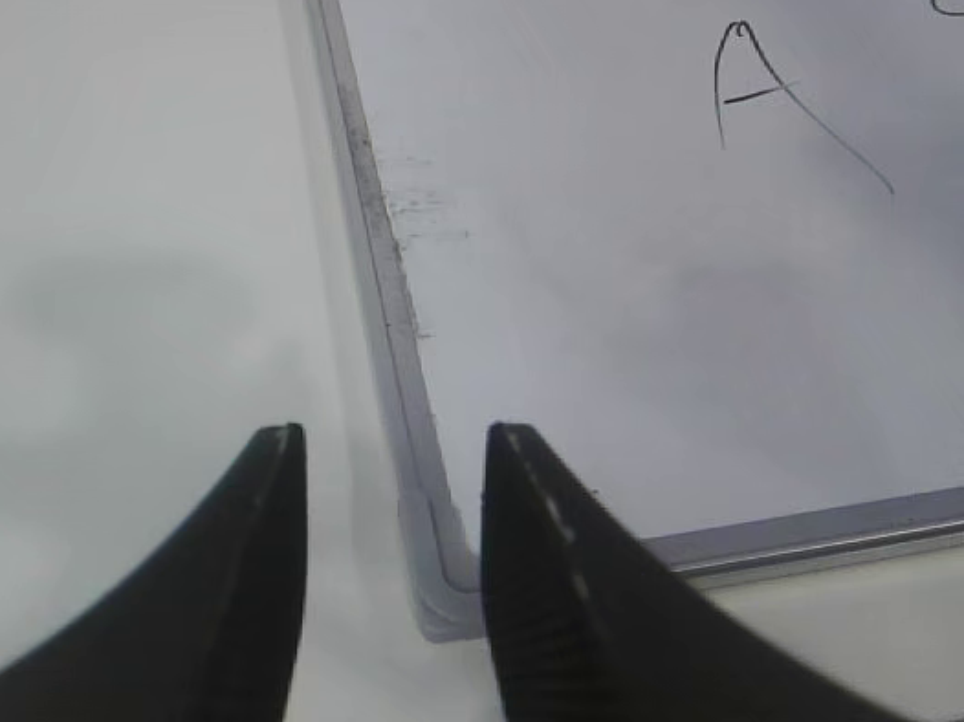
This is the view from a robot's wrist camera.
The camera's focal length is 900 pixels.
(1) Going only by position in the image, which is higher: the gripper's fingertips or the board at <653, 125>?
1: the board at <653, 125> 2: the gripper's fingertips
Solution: 1
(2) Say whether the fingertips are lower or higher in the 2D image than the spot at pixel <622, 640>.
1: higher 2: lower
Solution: 1
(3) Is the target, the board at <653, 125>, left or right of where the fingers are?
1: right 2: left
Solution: 1
